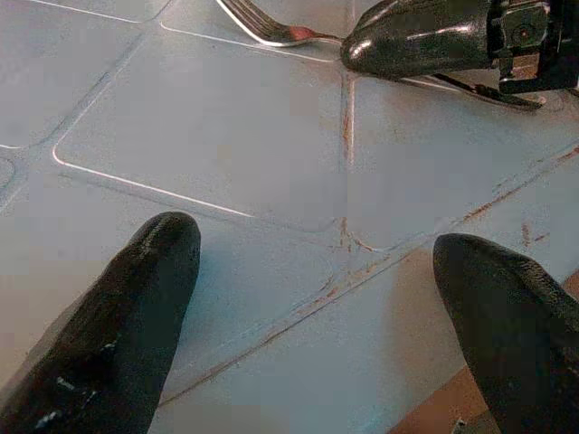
Question: Quick one: depth of the fork at 270,32? Report lengths in cm. Tell me briefly.
Answer: About 19.1 centimetres from the camera.

Question: Given 20 centimetres, is point 61,270 nearer the camera than that?
Answer: yes

Question: Is point 36,146 in excess of 6 centimetres from the lens?
Answer: yes

Question: What's the 3D distance point 311,357 to the fork at 270,32? Report lengths in cm. Tell me briefly.
Answer: ~16.4 centimetres

Question: How distant is point 144,23 from point 370,134? Report lengths in cm. Tell me briefly.
Answer: About 13.9 centimetres apart.

Question: From where this photo was taken, how far away is point 370,134? Report lengths in cm. Tell me briefly.
Answer: 14.5 centimetres.

Question: What depth would a depth sensor at the camera report for point 311,357? Report lengths in cm. Tell me briefly.
Answer: 9.5 centimetres, roughly.

Question: In this picture, how far from the camera is point 389,249? Report lengths in cm. Tell me briefly.
Answer: Looks like 11.6 centimetres.

